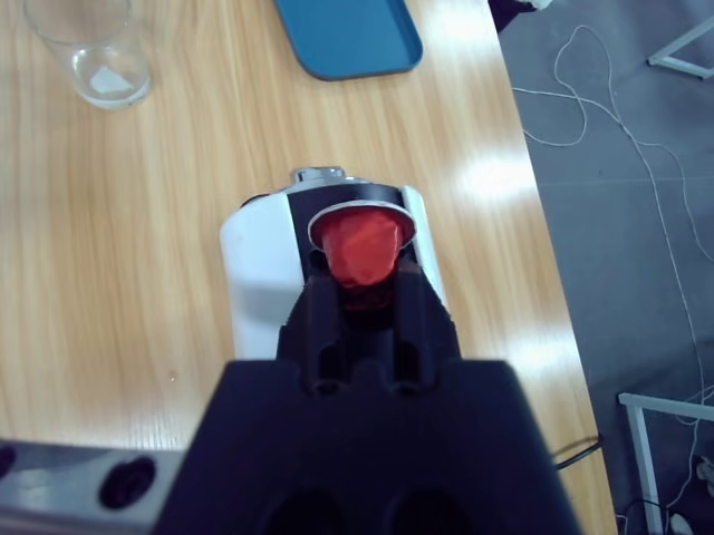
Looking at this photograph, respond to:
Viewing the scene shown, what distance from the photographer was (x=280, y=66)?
36.2cm

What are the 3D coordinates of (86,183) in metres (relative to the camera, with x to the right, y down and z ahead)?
(-0.245, -0.087, 0.286)

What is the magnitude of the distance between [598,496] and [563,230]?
4.459ft

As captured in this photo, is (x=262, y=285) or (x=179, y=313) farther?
(x=179, y=313)

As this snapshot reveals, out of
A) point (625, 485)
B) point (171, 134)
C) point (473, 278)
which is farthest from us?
point (625, 485)

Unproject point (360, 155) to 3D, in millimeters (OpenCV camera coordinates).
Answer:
(-6, -147, 381)

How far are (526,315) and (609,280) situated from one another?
1.503 meters

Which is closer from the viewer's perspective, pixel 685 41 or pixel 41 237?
pixel 41 237

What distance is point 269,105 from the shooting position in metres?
0.352

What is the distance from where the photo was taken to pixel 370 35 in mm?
406

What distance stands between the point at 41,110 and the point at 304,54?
0.258 meters

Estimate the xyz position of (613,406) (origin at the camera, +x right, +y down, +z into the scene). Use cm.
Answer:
(111.5, 55.8, 148.4)

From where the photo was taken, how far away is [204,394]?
0.970 ft

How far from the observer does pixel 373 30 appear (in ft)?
1.340

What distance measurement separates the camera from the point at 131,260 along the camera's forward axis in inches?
11.42

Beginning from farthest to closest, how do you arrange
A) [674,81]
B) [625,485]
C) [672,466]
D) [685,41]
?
[674,81] → [685,41] → [672,466] → [625,485]

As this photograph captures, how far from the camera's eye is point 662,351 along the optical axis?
5.415 ft

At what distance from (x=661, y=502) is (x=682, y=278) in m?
1.162

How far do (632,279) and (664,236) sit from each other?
1.352ft

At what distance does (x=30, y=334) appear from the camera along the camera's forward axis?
10.15 inches

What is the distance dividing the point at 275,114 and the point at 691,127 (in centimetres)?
291.8

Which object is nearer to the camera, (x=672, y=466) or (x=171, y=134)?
(x=171, y=134)

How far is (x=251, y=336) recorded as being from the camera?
0.134 metres
